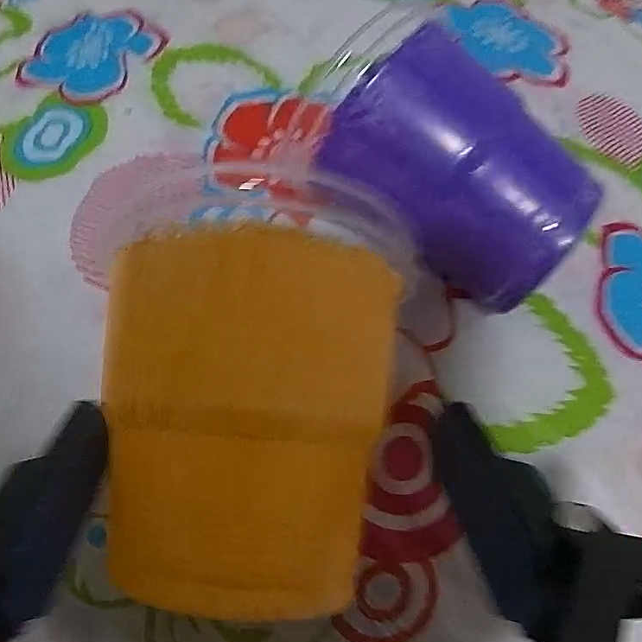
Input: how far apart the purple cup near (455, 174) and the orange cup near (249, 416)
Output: 3.2 inches.
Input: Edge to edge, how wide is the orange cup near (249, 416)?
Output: 2.2 inches.
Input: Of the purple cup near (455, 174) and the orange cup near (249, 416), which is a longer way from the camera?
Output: The purple cup.
